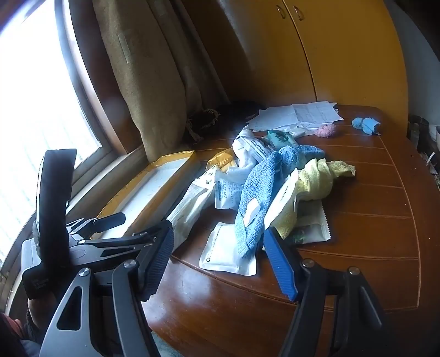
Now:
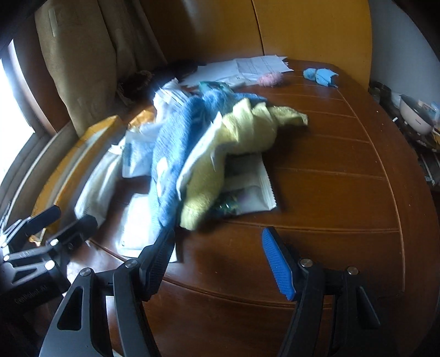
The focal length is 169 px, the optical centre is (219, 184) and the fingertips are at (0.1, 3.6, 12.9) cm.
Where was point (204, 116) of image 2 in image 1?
[281, 167]
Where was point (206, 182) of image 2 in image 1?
[286, 219]
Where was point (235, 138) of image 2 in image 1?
[307, 189]
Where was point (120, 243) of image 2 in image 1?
[205, 259]
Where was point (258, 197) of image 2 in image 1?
[319, 232]
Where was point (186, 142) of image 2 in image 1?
[272, 188]
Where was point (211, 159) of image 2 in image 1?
[293, 204]
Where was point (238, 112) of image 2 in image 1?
[308, 169]
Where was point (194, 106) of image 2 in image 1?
[276, 159]
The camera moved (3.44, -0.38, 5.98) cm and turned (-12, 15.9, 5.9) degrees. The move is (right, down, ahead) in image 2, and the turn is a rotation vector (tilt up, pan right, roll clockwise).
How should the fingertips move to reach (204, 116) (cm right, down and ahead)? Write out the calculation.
Same point in image 1: (281, 167)
Lens distortion: too large to triangulate
Depth ~ 15.9 cm
Right of the camera ~ -1.5 cm
Down from the camera ~ -6.9 cm
From the fingertips = (right, down, depth) - fingertips = (-1.5, -6.9, 15.9) - (0.1, 3.6, 12.9) = (-1.6, -10.5, 3.0) cm
Between the fingers? no
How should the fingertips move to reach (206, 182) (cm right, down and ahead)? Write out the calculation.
Same point in image 1: (286, 219)
Lens distortion: too large to triangulate
Depth ~ 12.8 cm
Right of the camera = (x - centre x) * depth / focal length = (206 - 219) * 12.8 / 169 = -1.0 cm
Down from the camera = (y - centre y) * depth / focal length = (182 - 184) * 12.8 / 169 = -0.2 cm
From the fingertips = (right, down, depth) - fingertips = (-1.0, -0.2, 12.8) - (0.1, 3.6, 12.9) = (-1.1, -3.8, -0.1) cm
Between the fingers? no
